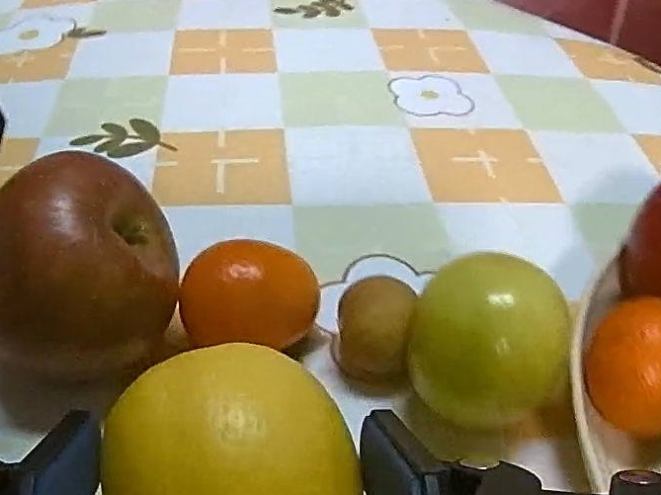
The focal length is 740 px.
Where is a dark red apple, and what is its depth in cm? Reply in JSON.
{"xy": [73, 266], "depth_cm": 18.5}
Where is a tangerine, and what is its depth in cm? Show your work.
Position in the image: (251, 295)
Endpoints: (180, 291), (320, 296)
Size in the image = sqrt((320 - 180)^2 + (296 - 291)^2) = 140 px
Actual size: about 4.0 cm
Depth = focal length * actual size / size in the image = 740 * 4.0 / 140 = 21.1 cm
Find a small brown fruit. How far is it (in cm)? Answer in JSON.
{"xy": [376, 327], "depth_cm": 20.1}
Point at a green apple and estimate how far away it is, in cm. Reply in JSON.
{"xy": [490, 340], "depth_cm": 17.3}
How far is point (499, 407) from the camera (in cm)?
17.6
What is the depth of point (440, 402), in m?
0.18
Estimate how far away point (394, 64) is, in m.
0.36
